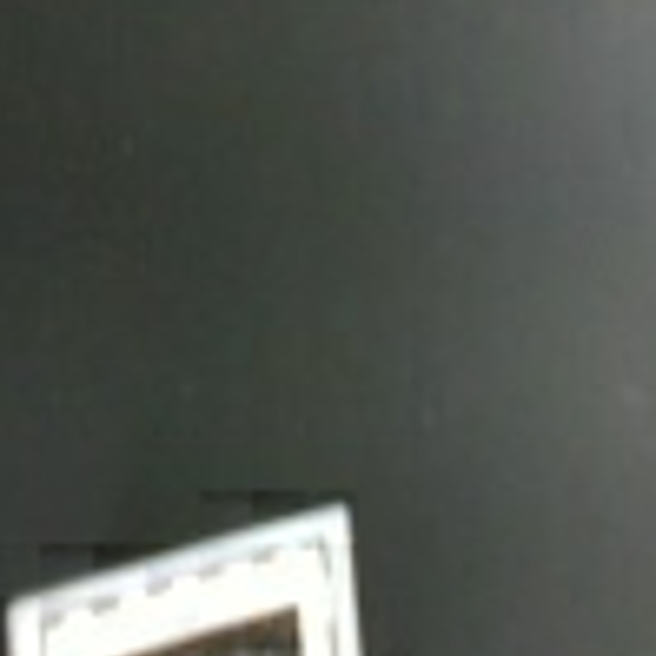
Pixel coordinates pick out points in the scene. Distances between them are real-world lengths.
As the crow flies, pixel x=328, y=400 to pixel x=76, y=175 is 1.4 inches.
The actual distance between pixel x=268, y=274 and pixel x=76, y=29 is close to 1.2 inches.
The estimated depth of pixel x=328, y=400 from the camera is 5.1 inches.
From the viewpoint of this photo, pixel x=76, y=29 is 5.4 inches away.
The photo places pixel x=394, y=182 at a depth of 5.3 inches.
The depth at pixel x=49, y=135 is 5.3 inches.
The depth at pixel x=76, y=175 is 5.3 inches.
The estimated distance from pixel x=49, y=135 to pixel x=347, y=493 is 1.8 inches.
